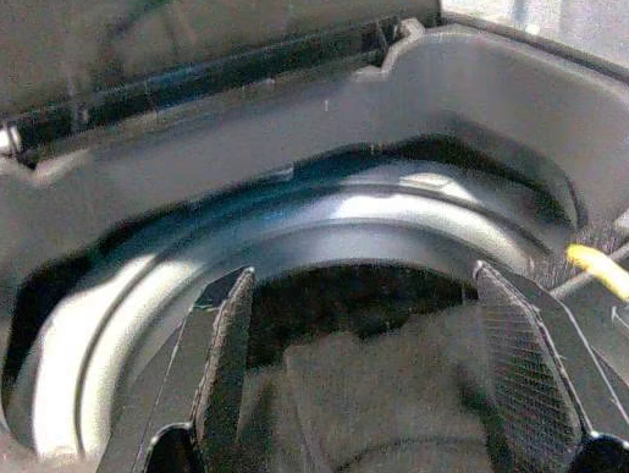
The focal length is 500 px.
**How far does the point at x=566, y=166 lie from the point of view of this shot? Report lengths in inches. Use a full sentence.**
Seen from the camera, the point at x=566, y=166 lies at a depth of 13.1 inches.

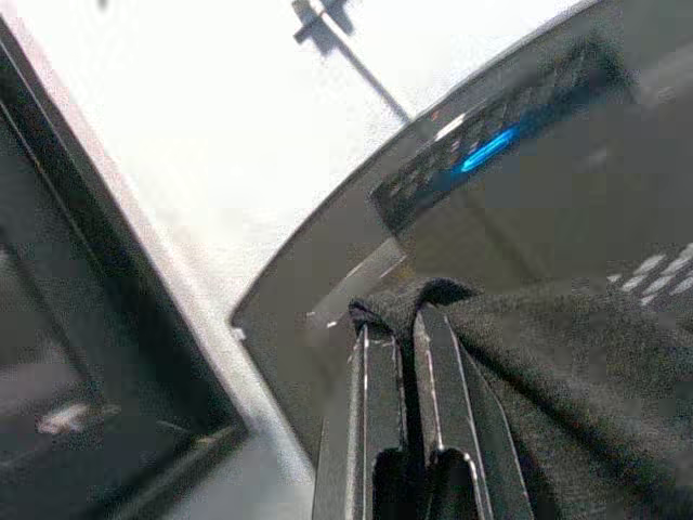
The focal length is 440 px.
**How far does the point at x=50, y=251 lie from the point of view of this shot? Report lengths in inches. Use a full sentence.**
Seen from the camera, the point at x=50, y=251 lies at a depth of 18.5 inches.

